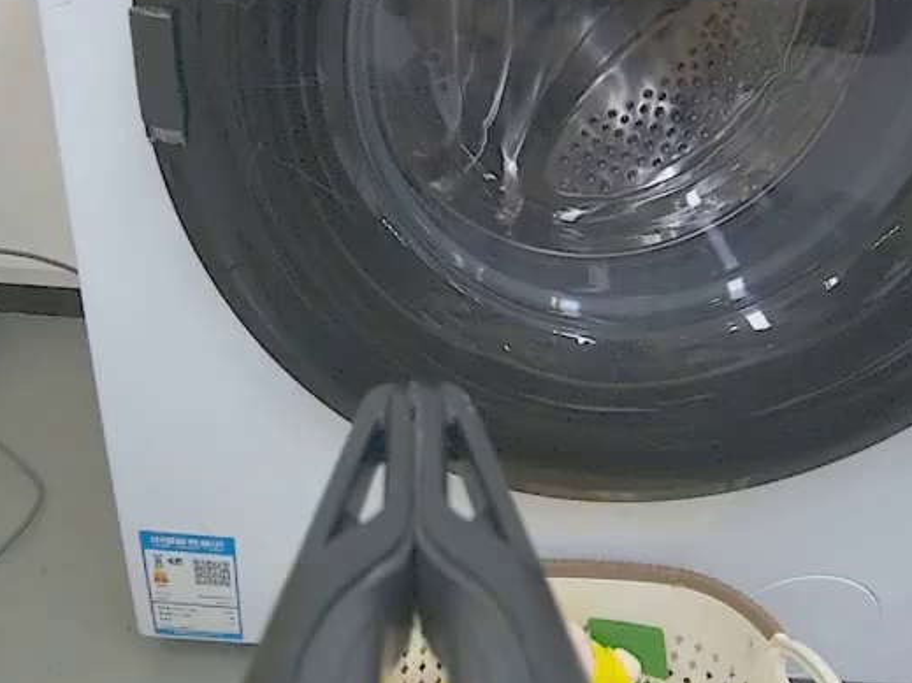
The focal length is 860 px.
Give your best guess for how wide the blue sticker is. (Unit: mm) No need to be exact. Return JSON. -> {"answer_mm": 70}
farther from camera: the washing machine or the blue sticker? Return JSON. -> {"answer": "blue sticker"}
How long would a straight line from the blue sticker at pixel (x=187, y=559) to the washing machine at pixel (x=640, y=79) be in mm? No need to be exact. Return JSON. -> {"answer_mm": 448}
